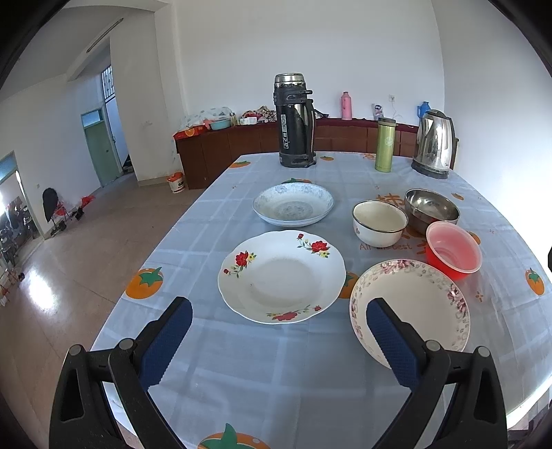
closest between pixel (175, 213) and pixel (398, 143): Pixel (398, 143).
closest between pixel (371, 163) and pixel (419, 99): Pixel (371, 163).
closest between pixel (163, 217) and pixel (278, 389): Pixel (278, 389).
